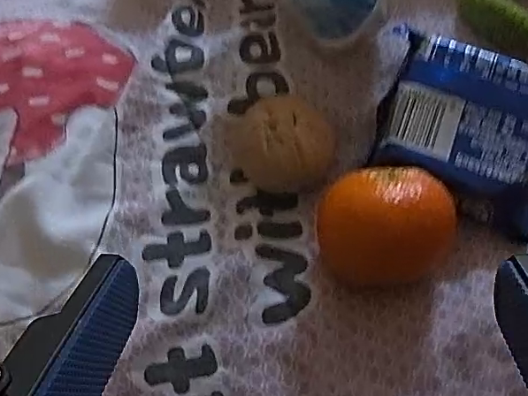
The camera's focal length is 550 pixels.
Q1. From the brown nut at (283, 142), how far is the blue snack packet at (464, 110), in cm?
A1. 6.1 centimetres

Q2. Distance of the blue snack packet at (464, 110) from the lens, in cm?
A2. 17.7 centimetres

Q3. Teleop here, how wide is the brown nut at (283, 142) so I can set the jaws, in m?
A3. 0.033 metres

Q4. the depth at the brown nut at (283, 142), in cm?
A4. 17.2 centimetres

